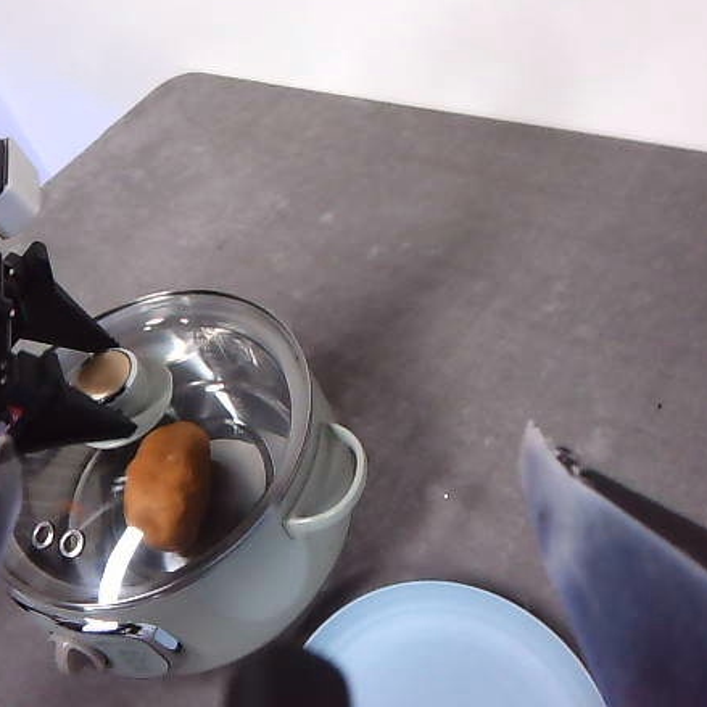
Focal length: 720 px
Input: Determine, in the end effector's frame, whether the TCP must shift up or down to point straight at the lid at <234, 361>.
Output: down
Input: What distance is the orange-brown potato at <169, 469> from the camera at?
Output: around 49.2 cm
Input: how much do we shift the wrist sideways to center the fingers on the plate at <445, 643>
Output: 10.8 cm to the right
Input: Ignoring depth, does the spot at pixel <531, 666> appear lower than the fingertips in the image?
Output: yes
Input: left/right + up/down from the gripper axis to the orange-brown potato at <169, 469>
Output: 7.2 cm to the left, then 20.2 cm down
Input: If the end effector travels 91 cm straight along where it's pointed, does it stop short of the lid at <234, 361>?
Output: no
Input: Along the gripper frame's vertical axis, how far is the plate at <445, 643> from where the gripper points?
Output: 28.9 cm down
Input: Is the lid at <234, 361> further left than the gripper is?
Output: yes
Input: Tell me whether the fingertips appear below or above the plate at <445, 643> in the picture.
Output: above
